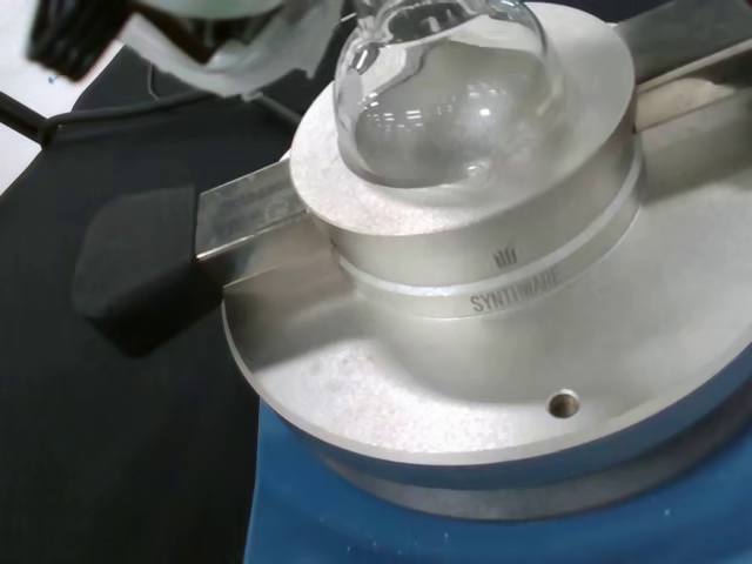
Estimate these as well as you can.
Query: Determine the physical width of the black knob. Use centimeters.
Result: 3.0 cm
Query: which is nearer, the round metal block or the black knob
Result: the round metal block
